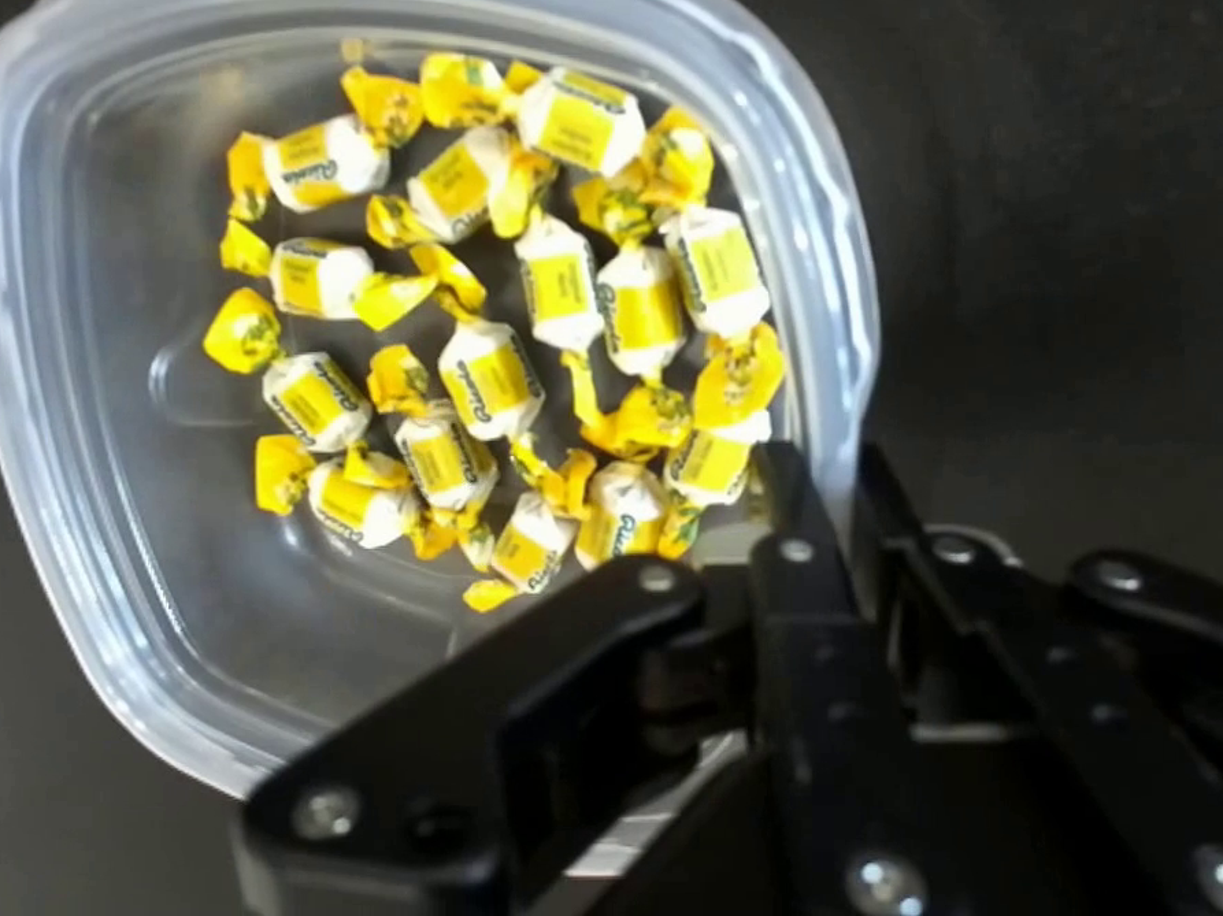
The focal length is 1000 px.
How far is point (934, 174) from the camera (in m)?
0.20
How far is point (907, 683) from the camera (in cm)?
13.2
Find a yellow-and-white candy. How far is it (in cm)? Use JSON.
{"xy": [489, 379], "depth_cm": 20.2}
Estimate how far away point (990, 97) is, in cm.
19.1
